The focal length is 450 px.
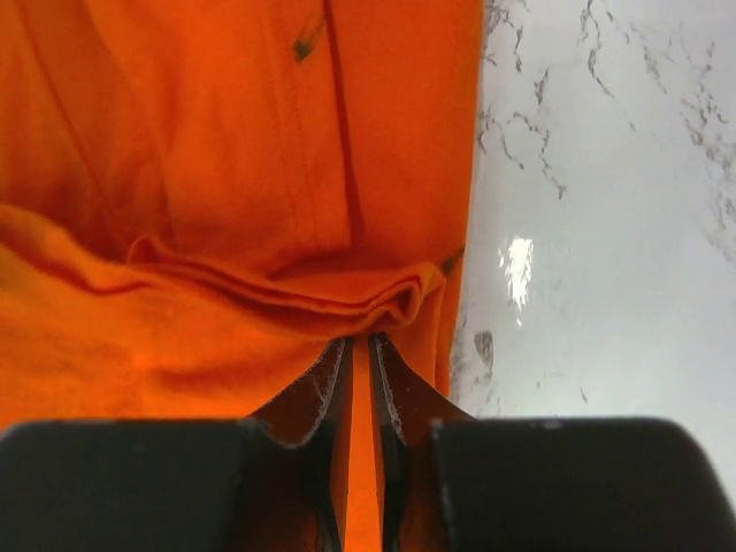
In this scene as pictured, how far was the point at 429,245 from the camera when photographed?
153 mm

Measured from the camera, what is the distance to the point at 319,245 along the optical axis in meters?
0.15

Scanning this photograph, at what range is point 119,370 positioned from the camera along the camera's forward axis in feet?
0.62

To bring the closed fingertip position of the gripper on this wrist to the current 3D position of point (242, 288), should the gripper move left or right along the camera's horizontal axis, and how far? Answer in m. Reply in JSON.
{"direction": "left", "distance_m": 0.041}

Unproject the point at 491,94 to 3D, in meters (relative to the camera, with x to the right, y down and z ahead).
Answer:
(0.041, -0.059, 0.145)

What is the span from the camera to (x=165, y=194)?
0.17 metres

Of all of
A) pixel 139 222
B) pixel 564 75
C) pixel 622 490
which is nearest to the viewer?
pixel 622 490

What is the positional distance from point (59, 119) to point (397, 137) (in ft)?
0.42

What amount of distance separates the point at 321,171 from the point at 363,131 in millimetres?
19

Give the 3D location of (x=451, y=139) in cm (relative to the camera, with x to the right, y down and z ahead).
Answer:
(2.7, -4.4, 14.3)

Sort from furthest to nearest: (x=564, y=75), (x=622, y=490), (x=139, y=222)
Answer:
1. (x=139, y=222)
2. (x=564, y=75)
3. (x=622, y=490)

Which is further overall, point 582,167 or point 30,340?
point 30,340

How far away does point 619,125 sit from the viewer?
140mm

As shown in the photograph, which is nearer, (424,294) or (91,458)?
(91,458)

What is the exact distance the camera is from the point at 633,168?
0.469ft

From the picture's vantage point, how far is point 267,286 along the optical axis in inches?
6.03

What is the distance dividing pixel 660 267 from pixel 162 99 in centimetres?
17.8

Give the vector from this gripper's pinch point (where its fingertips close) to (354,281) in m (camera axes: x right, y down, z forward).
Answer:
(-0.002, -0.019, 0.001)

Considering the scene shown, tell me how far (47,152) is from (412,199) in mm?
143

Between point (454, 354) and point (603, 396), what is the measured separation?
57mm

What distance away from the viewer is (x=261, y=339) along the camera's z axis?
16.4cm

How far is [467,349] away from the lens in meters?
0.17

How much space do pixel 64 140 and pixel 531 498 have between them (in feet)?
0.65

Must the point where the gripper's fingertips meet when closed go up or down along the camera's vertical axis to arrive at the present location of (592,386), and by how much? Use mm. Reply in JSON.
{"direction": "down", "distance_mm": 20}

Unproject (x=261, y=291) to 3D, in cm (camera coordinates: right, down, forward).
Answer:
(-3.6, 0.5, 15.6)

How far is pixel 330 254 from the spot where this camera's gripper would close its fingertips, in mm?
31
